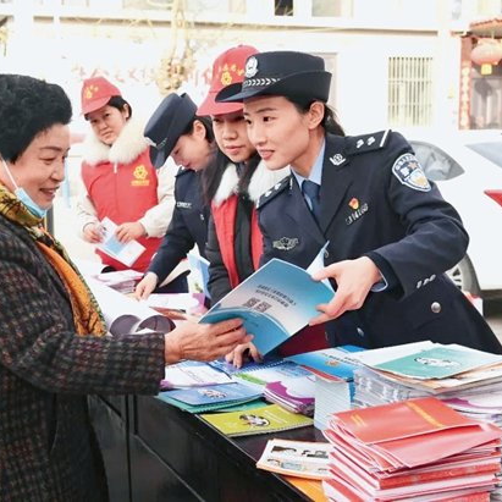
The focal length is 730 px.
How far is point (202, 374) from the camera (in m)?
1.94
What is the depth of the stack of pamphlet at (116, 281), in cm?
323.6
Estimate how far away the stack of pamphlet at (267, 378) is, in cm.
179.6
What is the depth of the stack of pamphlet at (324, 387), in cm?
153.1
